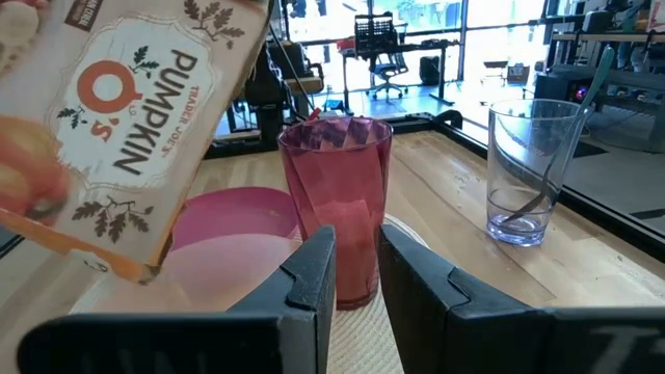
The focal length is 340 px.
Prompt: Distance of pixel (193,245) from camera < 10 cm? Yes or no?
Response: no

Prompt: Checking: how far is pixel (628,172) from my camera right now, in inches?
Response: 97.7 in

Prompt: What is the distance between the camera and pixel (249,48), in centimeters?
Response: 23.5 cm

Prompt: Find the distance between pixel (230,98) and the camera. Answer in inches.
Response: 9.1 in

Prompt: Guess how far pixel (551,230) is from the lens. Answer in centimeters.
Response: 39.3 cm

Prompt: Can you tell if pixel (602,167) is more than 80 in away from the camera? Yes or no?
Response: yes

